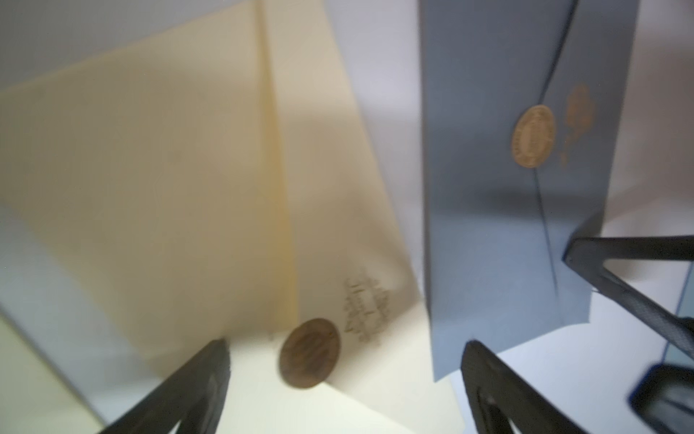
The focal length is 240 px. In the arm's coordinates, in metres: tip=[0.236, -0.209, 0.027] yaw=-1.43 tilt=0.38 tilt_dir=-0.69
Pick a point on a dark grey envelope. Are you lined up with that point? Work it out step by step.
Dark grey envelope: at (509, 55)
Spot straight below the gripper: (335, 323)
Error right in the picture ≈ 0.075 m
Error up in the picture ≈ 0.111 m
Picture right, in the arm's axes = (cos(yaw), sin(yaw)) = (cos(-1.43), sin(-1.43)) = (0.140, -0.990)
Picture up, in the arm's axes = (-sin(yaw), cos(yaw)) = (0.990, 0.140)
Move = error right · picture right + error up · picture up = 0.075 · (0.140, -0.990) + 0.111 · (0.990, 0.140) = (0.120, -0.059) m
Goal = tip + move = (0.236, -0.209) + (0.120, -0.059) = (0.356, -0.268) m
Distance to move = √(0.120² + (-0.059)²) = 0.134 m
Lined up (within 0.02 m)? 0.134 ≥ 0.02, so no
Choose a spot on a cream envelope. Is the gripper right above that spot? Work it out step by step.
Cream envelope: at (189, 170)
Spot straight below the gripper: (335, 323)
Error right in the picture ≈ -0.052 m
Error up in the picture ≈ 0.067 m
Picture right, in the arm's axes = (cos(yaw), sin(yaw)) = (cos(-1.43), sin(-1.43)) = (0.140, -0.990)
Picture up, in the arm's axes = (-sin(yaw), cos(yaw)) = (0.990, 0.140)
Move = error right · picture right + error up · picture up = -0.052 · (0.140, -0.990) + 0.067 · (0.990, 0.140) = (0.059, 0.061) m
Goal = tip + move = (0.236, -0.209) + (0.059, 0.061) = (0.295, -0.148) m
Distance to move = √(0.059² + 0.061²) = 0.085 m
Lined up (within 0.02 m)? 0.085 ≥ 0.02, so no
